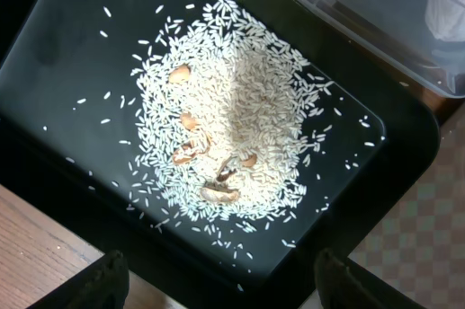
Prompt: What is the distance that the fingertips are from the black tray at (2, 146)?
(A) 7.4 inches
(B) 2.1 inches
(C) 4.0 inches
(D) 13.8 inches
Response: A

